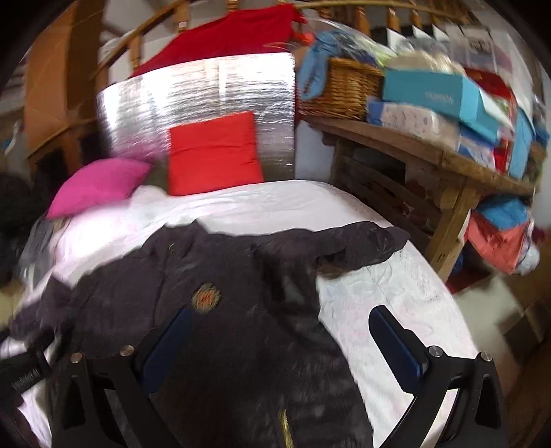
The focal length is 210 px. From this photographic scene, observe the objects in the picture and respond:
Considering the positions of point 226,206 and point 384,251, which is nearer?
point 384,251

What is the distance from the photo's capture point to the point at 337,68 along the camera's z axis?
0.478 meters

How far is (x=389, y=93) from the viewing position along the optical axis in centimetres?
43.5

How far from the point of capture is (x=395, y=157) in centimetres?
42.1

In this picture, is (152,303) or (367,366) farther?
(152,303)

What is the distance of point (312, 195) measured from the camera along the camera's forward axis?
0.679m

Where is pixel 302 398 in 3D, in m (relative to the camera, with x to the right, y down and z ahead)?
(0.027, 0.176, 0.193)

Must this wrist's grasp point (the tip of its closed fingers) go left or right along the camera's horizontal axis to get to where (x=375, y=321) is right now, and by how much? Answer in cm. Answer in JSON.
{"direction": "right", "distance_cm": 5.0}

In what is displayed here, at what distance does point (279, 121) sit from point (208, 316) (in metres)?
0.932

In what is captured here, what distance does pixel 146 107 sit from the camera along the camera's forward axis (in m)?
0.721

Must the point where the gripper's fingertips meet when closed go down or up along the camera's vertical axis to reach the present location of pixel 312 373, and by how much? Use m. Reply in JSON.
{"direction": "down", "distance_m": 0.119}

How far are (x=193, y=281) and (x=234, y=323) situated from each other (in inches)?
4.62

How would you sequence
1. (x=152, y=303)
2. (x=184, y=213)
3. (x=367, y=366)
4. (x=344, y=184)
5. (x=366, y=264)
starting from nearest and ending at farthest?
(x=367, y=366) → (x=152, y=303) → (x=366, y=264) → (x=184, y=213) → (x=344, y=184)

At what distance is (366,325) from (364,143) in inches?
19.16

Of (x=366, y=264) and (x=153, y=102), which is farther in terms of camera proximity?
(x=153, y=102)

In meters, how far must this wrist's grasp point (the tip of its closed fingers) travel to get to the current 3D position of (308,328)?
0.162

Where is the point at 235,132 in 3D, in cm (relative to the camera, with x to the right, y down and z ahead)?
(-19.2, -48.2, 83.2)

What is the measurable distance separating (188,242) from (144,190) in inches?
16.77

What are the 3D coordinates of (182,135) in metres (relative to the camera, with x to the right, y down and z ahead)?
(-0.440, -0.487, 0.811)

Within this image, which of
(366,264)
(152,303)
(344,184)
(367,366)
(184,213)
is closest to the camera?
(367,366)

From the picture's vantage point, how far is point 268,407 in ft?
0.613

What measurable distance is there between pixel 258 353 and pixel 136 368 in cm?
21.0

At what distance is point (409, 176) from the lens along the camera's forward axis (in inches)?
26.11

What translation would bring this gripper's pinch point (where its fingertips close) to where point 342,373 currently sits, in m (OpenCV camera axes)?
(0.076, 0.121, 0.085)

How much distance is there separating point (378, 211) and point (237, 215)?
603mm

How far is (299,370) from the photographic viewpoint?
0.223 m

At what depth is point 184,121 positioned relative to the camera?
0.821m
